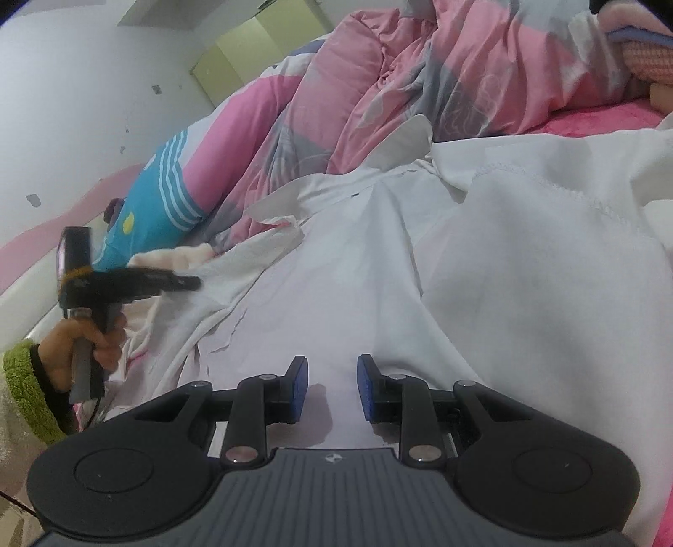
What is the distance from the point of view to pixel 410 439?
62 millimetres

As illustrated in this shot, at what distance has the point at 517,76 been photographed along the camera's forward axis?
0.982ft

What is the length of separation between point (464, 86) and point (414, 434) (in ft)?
1.434

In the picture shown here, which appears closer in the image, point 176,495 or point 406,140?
point 176,495

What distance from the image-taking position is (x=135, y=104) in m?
1.413

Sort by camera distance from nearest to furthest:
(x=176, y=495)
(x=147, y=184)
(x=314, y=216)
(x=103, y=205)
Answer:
(x=176, y=495) → (x=314, y=216) → (x=147, y=184) → (x=103, y=205)

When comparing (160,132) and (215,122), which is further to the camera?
(160,132)

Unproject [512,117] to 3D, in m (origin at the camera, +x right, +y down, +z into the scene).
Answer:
(0.239, -0.228, 0.330)

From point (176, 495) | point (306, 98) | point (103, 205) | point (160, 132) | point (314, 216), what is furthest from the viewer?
point (160, 132)

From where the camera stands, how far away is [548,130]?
0.973 feet

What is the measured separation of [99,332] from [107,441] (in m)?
0.276

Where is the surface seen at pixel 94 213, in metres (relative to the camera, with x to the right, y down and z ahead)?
(-1.072, -0.332, 1.078)

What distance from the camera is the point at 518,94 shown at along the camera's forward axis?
311mm

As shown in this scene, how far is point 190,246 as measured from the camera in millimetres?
665

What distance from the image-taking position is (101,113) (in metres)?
1.201

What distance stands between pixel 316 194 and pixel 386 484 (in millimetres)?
492

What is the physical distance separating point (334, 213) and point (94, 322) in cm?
33.5

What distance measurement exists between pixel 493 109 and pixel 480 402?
1.353 feet

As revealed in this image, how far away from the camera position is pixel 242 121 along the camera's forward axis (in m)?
0.595

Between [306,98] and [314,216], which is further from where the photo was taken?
[306,98]

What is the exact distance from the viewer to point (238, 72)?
1776 mm

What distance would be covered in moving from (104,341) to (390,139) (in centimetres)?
44.6

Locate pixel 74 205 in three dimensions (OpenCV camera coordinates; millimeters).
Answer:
(-1153, -360, 1002)
